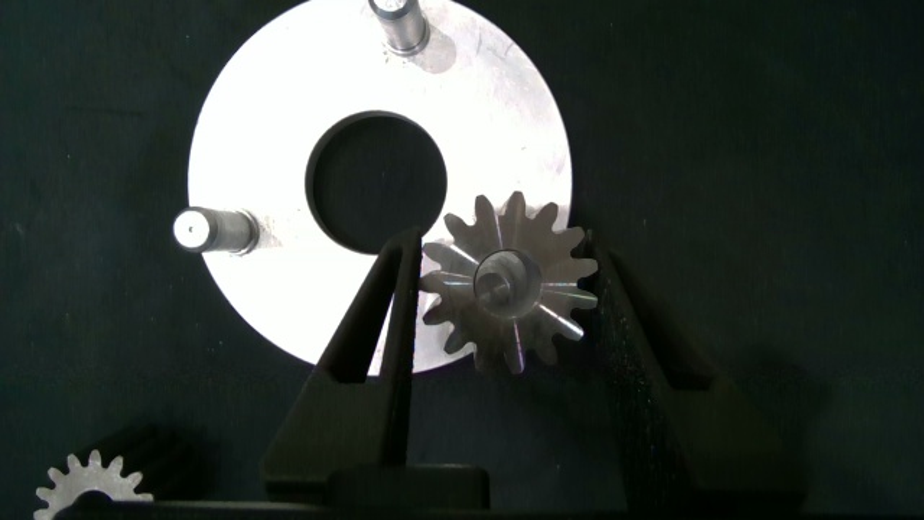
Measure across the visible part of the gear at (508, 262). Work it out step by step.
Physical span ≈ 3.9 cm
Edges: (505, 361), (511, 195)
Apparent span = √((511 − 505)² + (361 − 195)²) = 166 px
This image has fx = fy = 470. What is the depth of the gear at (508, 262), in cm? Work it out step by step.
Distance from the camera = focal length × physical span ÷ apparent span = 470 × 3.9 ÷ 166 = 11.0 cm
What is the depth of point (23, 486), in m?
0.18
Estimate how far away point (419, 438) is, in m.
0.17
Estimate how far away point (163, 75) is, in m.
0.17
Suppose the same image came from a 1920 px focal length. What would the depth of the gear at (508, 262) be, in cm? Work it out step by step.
Distance from the camera = focal length × physical span ÷ apparent span = 1920 × 3.9 ÷ 166 = 45.1 cm
